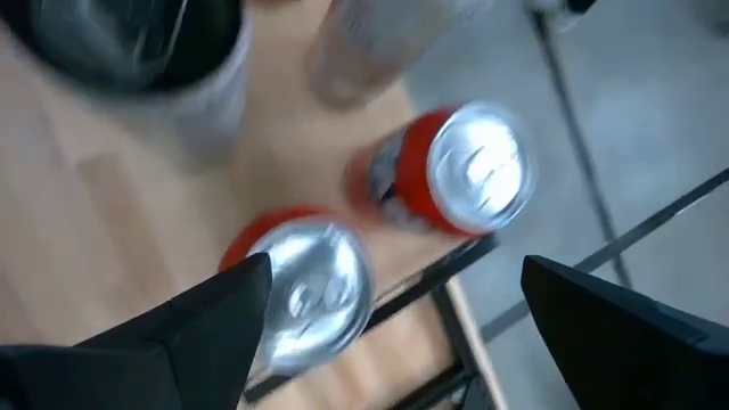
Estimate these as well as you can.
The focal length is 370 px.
fingertips to the carried can located at (441, 178) along approach axis - 5.6 centimeters.
the carried can located at (441, 178) lateral displacement - 2.0 centimeters to the right.
the carried can located at (441, 178) above/below tool axis (wrist cam) - 1.1 centimeters up.
